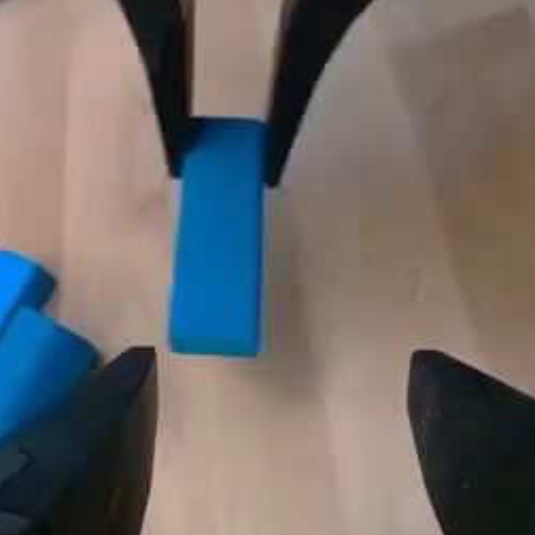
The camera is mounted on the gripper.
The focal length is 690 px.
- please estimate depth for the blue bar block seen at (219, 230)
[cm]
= 19.1
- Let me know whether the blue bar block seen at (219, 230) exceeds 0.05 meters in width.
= No
